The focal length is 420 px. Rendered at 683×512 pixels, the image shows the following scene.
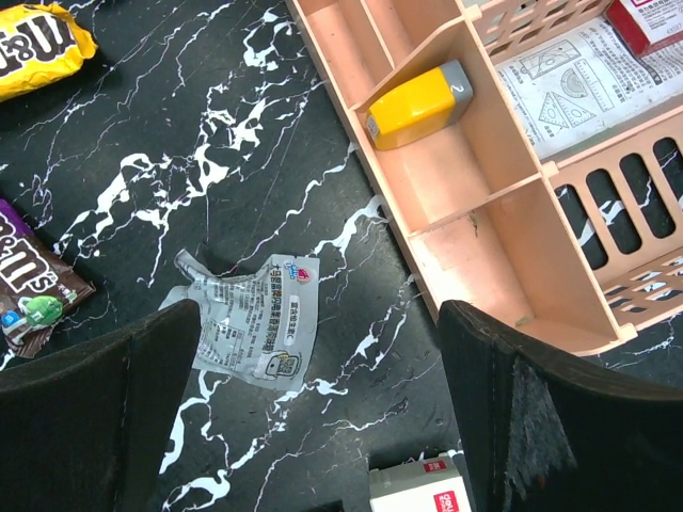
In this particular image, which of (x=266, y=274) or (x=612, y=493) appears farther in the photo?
(x=266, y=274)

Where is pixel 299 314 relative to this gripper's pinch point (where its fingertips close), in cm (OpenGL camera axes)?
(-1.9, -1.7, -11.5)

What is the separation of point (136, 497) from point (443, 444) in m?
0.216

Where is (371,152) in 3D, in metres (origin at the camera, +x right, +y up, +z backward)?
(0.017, 0.061, -0.238)

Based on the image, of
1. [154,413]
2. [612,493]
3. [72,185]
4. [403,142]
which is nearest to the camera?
[612,493]

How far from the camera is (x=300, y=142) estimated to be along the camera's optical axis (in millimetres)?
280

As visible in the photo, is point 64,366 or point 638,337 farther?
point 638,337

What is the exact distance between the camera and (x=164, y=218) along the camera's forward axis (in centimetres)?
28.2

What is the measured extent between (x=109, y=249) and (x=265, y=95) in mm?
148

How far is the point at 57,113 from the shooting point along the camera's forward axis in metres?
0.286

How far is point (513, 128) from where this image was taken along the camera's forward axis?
19.2 centimetres

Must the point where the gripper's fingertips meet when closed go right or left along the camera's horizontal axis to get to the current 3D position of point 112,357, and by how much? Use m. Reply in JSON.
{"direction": "left", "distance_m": 0.042}

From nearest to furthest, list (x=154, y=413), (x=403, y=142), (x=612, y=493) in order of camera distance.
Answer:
(x=612, y=493)
(x=154, y=413)
(x=403, y=142)

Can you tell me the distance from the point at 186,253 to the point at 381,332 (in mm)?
132

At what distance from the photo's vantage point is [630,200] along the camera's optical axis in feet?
0.875

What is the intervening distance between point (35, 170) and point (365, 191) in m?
0.227

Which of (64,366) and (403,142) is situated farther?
(403,142)

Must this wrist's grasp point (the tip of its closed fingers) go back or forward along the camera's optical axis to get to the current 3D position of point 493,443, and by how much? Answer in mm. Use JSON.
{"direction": "back", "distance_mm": 48}

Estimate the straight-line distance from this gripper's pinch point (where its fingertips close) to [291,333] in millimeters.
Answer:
118

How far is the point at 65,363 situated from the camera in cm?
8.4

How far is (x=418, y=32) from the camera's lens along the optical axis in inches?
9.67

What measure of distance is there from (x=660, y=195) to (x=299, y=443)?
0.934 feet

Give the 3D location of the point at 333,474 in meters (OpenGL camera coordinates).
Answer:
(-0.006, -0.141, -0.274)

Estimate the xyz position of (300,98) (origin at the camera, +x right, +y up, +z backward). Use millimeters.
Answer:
(-28, 108, -281)

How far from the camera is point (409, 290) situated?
27.5 cm

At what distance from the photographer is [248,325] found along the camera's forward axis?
0.247 metres

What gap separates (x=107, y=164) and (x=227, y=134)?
8.6 cm
